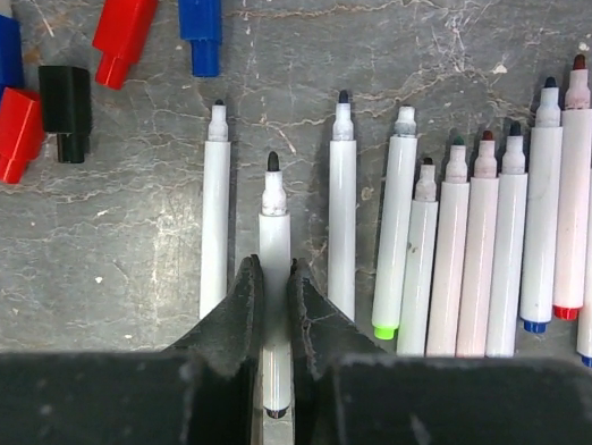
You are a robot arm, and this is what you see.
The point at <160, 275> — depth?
0.171 meters

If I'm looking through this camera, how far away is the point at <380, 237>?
0.156 meters

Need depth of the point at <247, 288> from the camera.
0.111 meters

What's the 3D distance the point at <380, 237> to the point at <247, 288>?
0.062 meters

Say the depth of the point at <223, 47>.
0.153 meters

